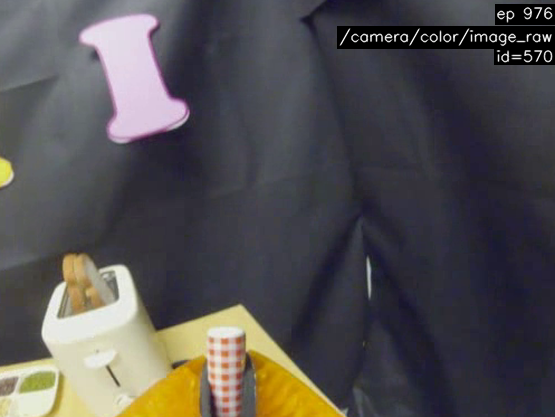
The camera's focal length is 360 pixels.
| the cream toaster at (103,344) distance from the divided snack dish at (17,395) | 31.0 cm. |
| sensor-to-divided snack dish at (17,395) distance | 39.1 cm. |
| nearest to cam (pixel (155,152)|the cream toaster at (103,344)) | The cream toaster at (103,344). |
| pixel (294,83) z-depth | 74.8 cm. |
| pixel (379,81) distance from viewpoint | 62.2 cm. |
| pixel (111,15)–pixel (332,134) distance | 56.6 cm. |
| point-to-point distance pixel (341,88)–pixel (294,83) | 10.4 cm. |
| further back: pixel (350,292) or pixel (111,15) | Pixel (350,292). |
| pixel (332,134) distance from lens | 79.3 cm. |
